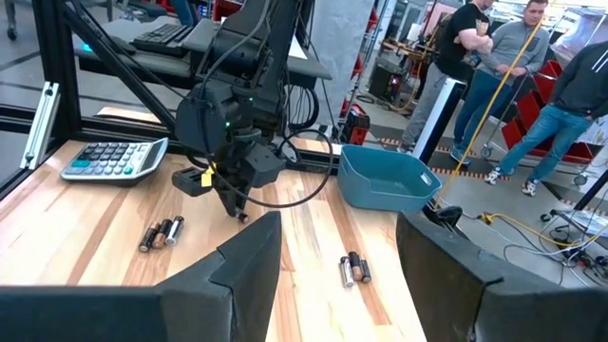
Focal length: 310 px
From where the picture was taken, the point at column 408, row 258 is about 0.09 m away.
The camera depth at the point at column 545, row 232 is 2.60 m.
The nearer to the camera, of the point at column 374, row 138 and the point at column 137, row 180, is the point at column 137, row 180.
In the real scene, the point at column 539, row 190 and the point at column 408, row 258 are separated by 4.13 m, point to point.
The distance between the lens and the point at column 555, row 228 is 2.61 m.
Measured in 3D, the distance from the point at column 555, row 228 to the point at column 137, row 180 is 3.22 m.
